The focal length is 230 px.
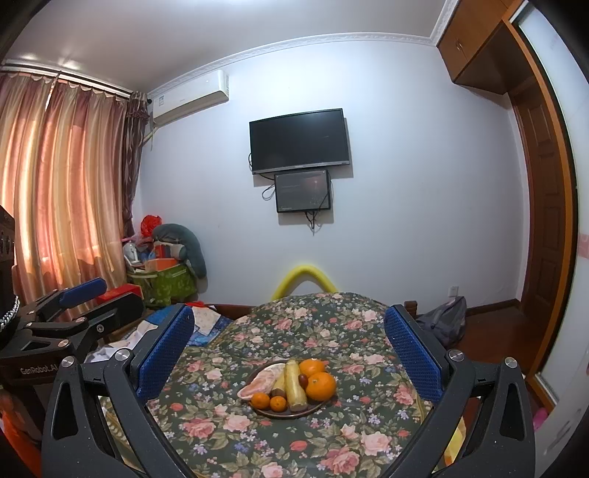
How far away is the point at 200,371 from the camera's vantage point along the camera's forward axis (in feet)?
1.589

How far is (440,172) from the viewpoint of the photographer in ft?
4.559

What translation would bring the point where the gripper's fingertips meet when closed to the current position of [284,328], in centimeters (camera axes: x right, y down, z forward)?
(-1.2, 27.2, 66.6)

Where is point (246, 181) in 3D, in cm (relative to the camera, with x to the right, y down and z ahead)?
(-33.0, -49.6, 175.5)

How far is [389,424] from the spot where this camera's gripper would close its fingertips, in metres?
0.397

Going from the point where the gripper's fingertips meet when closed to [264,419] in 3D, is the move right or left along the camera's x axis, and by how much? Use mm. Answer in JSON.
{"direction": "left", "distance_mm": 47}

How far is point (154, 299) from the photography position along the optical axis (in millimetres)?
1592

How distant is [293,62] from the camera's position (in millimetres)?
1502

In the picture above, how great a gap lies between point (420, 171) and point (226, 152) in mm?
1555

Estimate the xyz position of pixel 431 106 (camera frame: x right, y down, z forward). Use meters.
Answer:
(1.150, -1.103, 1.306)

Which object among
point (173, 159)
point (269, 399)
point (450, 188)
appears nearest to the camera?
point (269, 399)

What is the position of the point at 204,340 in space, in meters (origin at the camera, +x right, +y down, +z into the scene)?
(-0.411, 0.476, 0.995)

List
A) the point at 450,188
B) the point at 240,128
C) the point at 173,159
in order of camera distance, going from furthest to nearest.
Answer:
the point at 173,159 → the point at 240,128 → the point at 450,188

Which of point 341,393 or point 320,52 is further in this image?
point 320,52

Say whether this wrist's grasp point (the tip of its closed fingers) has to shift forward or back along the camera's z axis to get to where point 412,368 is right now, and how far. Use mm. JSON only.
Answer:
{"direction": "back", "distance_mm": 46}

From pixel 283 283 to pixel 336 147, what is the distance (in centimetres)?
109.8

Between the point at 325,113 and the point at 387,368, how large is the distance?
1622mm

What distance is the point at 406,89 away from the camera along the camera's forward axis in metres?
1.332

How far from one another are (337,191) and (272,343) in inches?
47.91

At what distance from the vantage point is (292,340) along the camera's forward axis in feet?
2.370

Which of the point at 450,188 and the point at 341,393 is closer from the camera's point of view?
the point at 341,393

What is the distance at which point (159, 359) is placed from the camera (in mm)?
79

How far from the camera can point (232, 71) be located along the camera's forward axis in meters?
1.627

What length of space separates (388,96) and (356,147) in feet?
1.808

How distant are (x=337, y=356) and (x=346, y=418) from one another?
26.1 cm

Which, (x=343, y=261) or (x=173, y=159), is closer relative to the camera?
(x=343, y=261)

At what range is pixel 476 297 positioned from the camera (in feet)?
4.756
